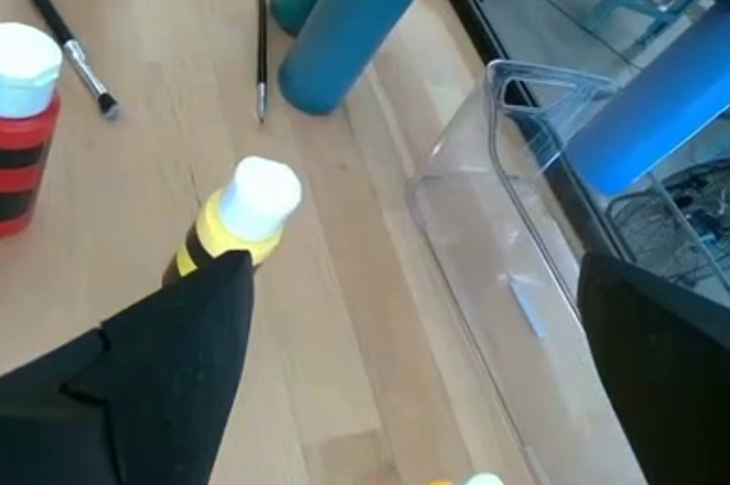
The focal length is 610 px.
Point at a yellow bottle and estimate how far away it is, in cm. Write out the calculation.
Position in the image: (249, 207)
Endpoints: (202, 211), (272, 251)
Apparent span = √((272 - 202)² + (251 - 211)²) = 81 px
Physical span ≈ 3.2 cm
Distance from the camera = focal length · physical span / apparent span = 610 · 3.2 / 81 = 24.1 cm
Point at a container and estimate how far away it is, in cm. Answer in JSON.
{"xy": [505, 252], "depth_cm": 43.9}
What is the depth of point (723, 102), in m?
0.355
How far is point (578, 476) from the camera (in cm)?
35.0
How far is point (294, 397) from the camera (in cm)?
29.1
